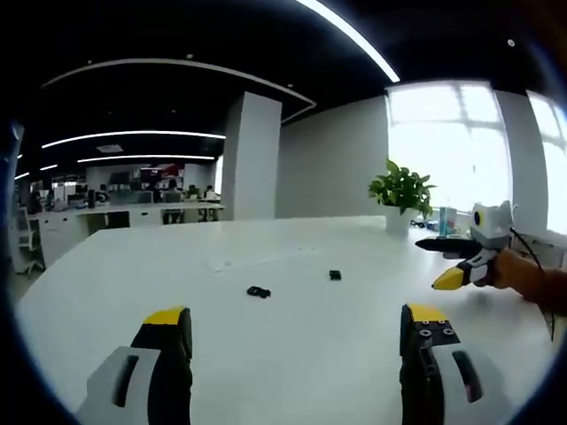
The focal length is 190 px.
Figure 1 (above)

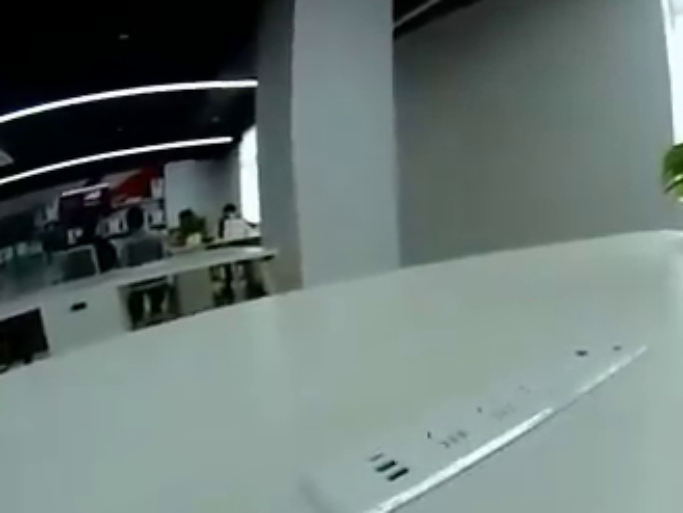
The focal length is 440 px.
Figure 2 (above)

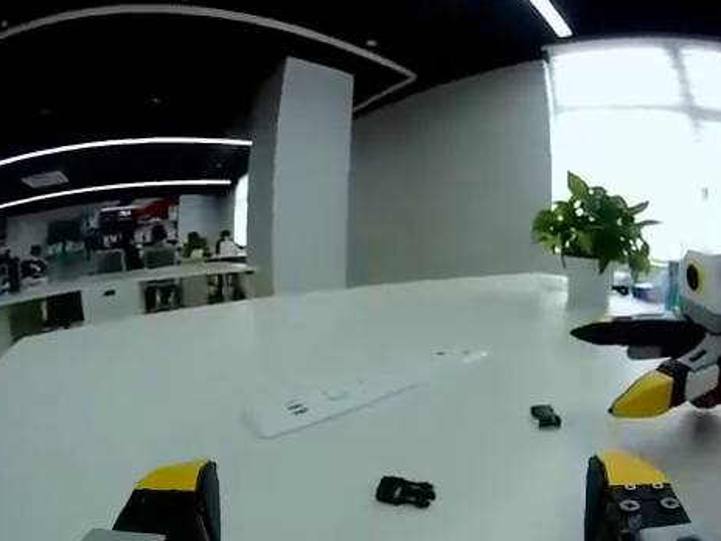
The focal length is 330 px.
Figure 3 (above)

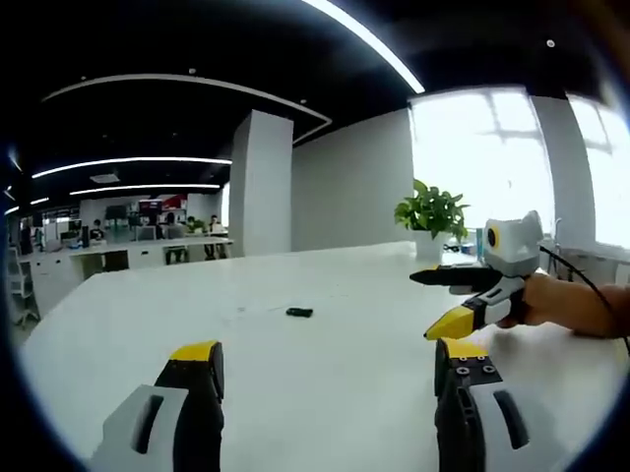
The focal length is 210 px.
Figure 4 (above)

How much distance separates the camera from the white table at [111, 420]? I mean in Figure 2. 33 centimetres
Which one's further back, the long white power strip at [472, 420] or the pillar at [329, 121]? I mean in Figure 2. the pillar
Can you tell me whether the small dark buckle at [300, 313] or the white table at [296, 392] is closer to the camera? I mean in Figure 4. the white table
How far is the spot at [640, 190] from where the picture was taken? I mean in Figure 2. 197 centimetres
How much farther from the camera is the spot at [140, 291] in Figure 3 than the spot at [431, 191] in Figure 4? 88 centimetres
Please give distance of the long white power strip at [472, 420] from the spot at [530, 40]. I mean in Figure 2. 296 centimetres
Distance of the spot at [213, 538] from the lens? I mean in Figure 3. 6 centimetres
